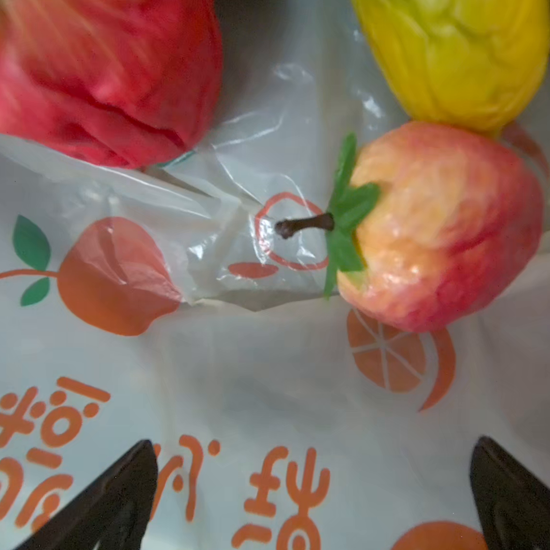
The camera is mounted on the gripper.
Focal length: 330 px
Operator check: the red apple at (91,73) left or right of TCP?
Left.

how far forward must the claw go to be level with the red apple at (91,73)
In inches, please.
0.8 inches or so.

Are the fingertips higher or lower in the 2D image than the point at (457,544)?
The fingertips are higher in the 2D image.

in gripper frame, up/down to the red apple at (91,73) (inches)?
Estimate: 3.6 inches up.

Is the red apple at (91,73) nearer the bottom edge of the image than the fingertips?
No.

